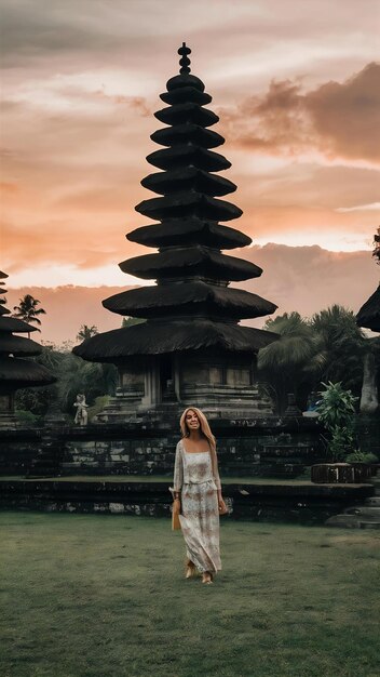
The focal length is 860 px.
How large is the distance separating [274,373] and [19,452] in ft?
95.0

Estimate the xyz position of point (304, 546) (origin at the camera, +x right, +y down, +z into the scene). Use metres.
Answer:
(1.51, 2.73, 11.33)

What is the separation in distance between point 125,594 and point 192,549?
36.9 inches

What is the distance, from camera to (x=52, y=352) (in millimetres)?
62500

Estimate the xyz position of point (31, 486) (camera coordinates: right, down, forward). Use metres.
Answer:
(-3.28, 3.05, 17.88)

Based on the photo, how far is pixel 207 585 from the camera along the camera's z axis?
28.2 ft

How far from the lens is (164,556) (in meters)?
10.7

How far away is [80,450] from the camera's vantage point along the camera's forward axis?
22.1 metres

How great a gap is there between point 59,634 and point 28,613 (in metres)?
0.85

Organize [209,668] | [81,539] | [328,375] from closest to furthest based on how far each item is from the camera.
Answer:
[209,668] → [81,539] → [328,375]

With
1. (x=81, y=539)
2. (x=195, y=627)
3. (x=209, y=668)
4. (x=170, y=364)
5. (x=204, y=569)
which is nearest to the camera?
(x=209, y=668)

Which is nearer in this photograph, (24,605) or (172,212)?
(24,605)

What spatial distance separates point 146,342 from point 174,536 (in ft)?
46.8

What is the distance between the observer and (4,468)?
79.2ft

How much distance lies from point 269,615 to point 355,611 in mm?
732

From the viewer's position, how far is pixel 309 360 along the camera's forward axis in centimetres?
4966

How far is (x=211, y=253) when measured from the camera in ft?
91.9

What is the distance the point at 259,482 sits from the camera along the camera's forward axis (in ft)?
52.1

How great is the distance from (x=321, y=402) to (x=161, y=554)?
9.08m

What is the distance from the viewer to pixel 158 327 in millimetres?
27406

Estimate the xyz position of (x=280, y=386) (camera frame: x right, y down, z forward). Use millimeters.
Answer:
(5431, 2894, 52000)

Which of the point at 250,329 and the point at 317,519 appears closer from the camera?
the point at 317,519

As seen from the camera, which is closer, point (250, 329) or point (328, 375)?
point (250, 329)
